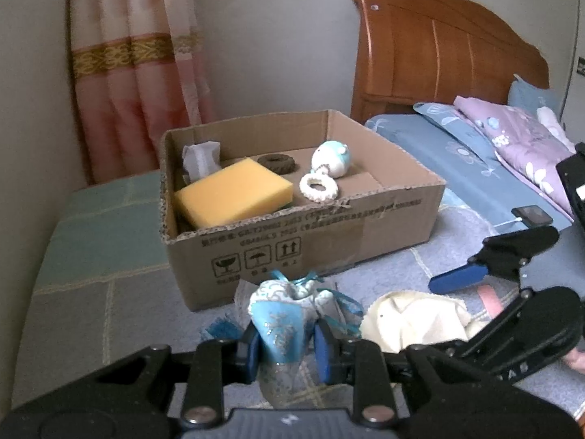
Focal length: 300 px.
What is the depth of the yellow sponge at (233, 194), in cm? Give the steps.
Actual size ≈ 10.6 cm
Edge pixels: (182, 215), (281, 176)
Size in pixels = √((281 - 182)² + (215 - 176)²) = 106 px
Distance = focal length · actual size / size in pixels = 300 · 10.6 / 106 = 30.0 cm
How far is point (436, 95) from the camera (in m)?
1.070
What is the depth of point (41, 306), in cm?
22.5
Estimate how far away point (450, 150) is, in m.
0.846
